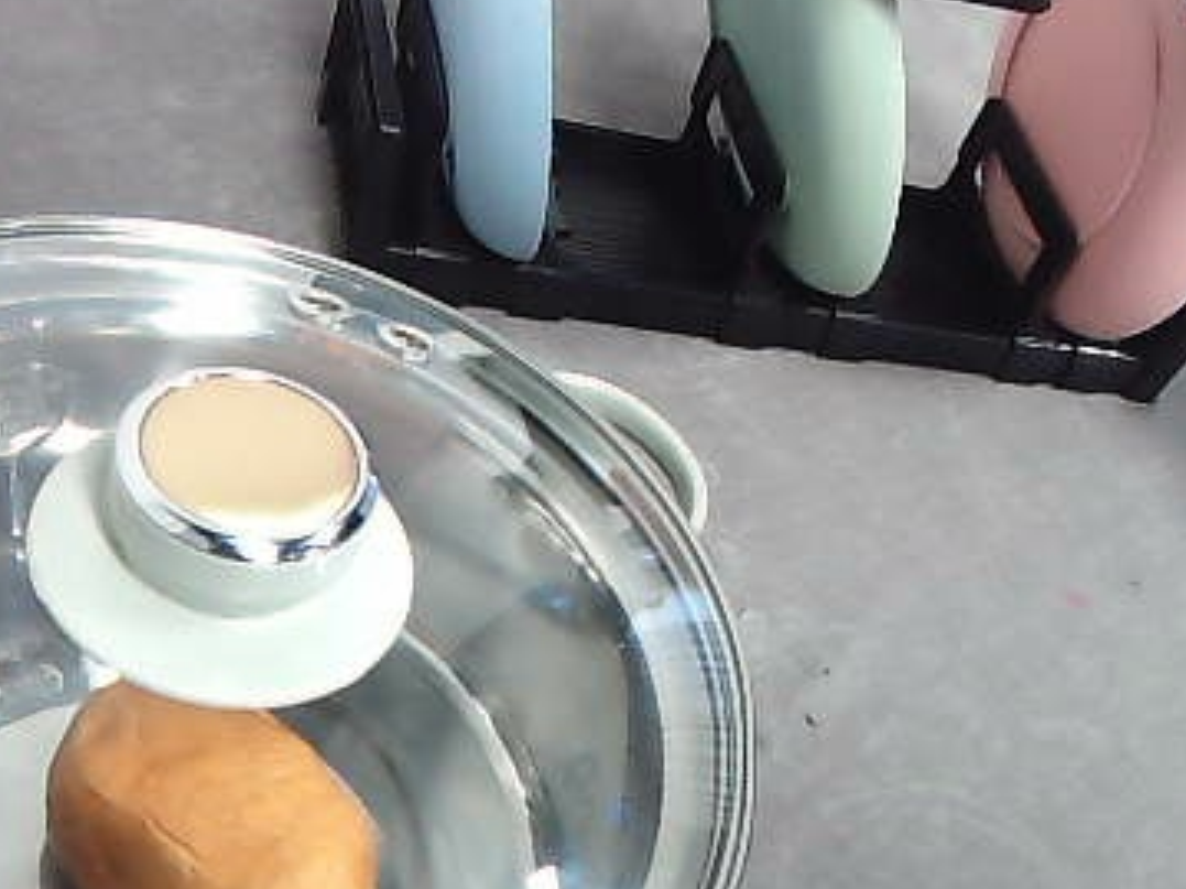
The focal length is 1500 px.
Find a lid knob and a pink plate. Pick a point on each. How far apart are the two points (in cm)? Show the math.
Lid knob: pixel (236, 470), depth ≈ 26.7 cm
Pink plate: pixel (1138, 130), depth ≈ 63.1 cm
Difference in the image plane ≈ 33.1 cm
Depth difference = 63.1 - 26.7 = 36.4 cm
Distance = √(difference in the image plane² + depth difference²) = √(33.1² + 36.4²) = 49.2 cm
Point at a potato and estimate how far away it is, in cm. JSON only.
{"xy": [216, 857], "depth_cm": 32.5}
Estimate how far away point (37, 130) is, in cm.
59.6
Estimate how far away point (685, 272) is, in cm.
67.6
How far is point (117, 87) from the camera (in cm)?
62.9
